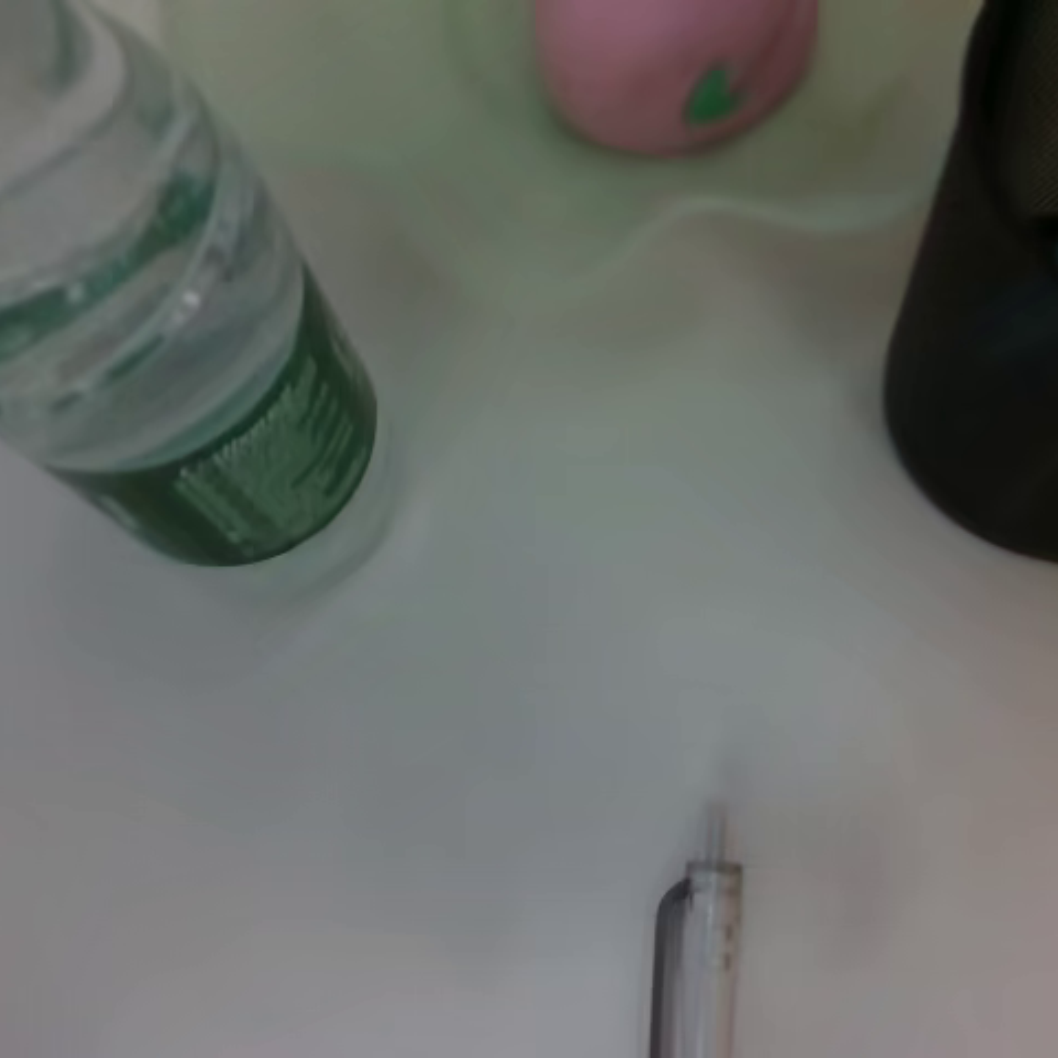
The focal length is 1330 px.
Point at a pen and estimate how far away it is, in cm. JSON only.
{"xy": [695, 957], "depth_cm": 25.3}
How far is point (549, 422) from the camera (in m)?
0.30
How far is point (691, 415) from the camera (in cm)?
29.8
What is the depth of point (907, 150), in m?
0.32
